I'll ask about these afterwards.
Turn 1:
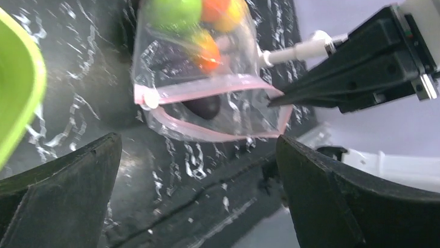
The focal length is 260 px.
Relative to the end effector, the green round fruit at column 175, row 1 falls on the left.
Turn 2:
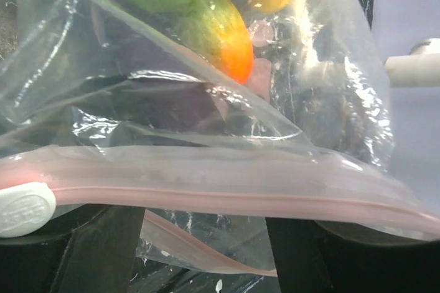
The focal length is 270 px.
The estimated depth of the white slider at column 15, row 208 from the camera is 0.07 meters.
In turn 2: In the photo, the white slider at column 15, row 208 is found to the left of the gripper.
